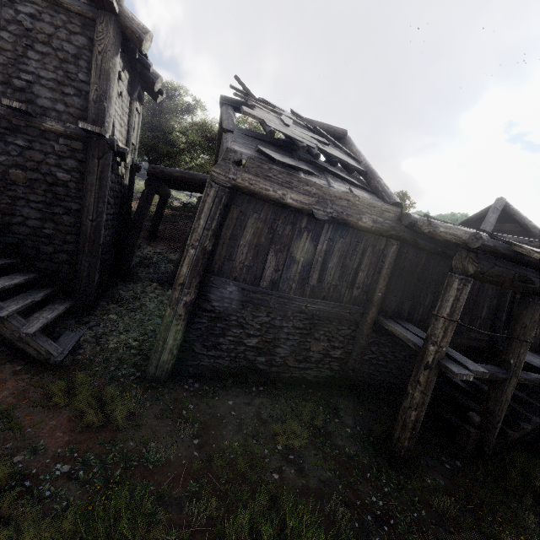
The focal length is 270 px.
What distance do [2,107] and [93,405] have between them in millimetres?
7210

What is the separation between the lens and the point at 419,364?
570 cm

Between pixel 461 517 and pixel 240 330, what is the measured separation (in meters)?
5.35

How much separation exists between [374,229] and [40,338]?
8149mm

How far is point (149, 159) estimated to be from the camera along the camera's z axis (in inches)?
910

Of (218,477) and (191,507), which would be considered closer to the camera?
(191,507)

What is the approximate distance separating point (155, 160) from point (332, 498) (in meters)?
24.5

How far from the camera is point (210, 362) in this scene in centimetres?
664

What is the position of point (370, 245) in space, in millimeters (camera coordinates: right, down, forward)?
(2725, -650, 7297)

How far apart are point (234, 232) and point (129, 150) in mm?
6209

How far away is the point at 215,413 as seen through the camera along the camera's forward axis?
18.7ft

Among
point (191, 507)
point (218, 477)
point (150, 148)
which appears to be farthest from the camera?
point (150, 148)

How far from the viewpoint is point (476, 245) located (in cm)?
516

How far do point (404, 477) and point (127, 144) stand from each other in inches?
476

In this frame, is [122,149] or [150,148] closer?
[122,149]

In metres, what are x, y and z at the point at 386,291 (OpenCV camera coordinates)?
(3.29, 0.61, 7.65)

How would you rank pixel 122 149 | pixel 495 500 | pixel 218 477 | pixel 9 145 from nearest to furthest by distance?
pixel 218 477, pixel 495 500, pixel 9 145, pixel 122 149

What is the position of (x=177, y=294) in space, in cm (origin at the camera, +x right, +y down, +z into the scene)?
(-202, 54, 591)

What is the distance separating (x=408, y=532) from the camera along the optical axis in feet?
14.0

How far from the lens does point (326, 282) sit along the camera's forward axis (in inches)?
281

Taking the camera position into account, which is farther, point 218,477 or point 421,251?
point 421,251

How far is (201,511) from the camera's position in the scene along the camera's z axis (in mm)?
3814

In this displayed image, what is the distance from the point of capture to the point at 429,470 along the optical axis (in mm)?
5688
